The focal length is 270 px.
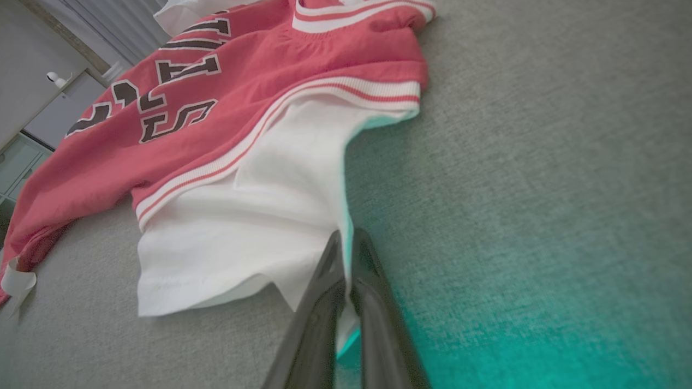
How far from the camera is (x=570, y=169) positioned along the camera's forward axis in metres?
0.08

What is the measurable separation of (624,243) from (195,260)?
15.5 cm

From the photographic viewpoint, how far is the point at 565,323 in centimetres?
6.5

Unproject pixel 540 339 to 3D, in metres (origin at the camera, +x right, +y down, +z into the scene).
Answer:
(0.051, 0.038, 0.066)

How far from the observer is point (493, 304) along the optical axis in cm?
7.4

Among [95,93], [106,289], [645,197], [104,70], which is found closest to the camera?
[645,197]

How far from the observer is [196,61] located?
216 millimetres

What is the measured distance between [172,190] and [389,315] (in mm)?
129

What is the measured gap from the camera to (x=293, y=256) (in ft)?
0.34

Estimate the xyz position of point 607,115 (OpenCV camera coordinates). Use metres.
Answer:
(0.081, -0.025, 0.083)

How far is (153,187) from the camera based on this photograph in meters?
0.15

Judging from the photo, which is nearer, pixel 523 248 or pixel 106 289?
pixel 523 248

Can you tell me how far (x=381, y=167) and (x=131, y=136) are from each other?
0.21m

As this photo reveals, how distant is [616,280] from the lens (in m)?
0.06

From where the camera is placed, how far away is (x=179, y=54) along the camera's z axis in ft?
0.70

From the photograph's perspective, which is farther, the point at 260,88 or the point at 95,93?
the point at 95,93

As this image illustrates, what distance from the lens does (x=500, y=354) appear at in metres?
0.07

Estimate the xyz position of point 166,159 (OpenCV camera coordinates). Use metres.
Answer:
(-0.108, -0.021, 0.163)

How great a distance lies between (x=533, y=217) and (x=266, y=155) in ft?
0.33

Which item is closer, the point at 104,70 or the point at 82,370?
the point at 82,370

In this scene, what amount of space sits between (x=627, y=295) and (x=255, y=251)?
0.391ft

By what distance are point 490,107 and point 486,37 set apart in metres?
0.04

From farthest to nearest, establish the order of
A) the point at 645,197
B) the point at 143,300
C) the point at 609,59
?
the point at 143,300 → the point at 609,59 → the point at 645,197
